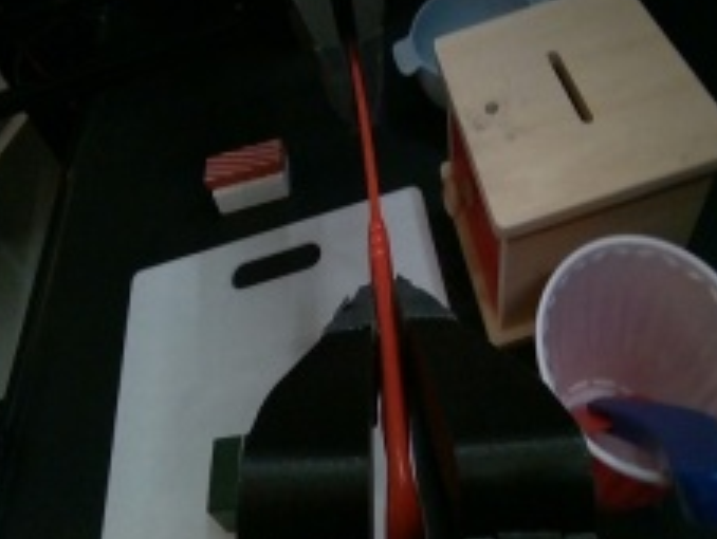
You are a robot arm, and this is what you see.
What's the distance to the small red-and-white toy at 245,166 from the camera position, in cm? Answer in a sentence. The z-distance from the camera to the small red-and-white toy at 245,166 is 46.6cm.
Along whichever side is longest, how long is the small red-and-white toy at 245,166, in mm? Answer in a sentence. Based on the photo, the length of the small red-and-white toy at 245,166 is estimated at 77mm.
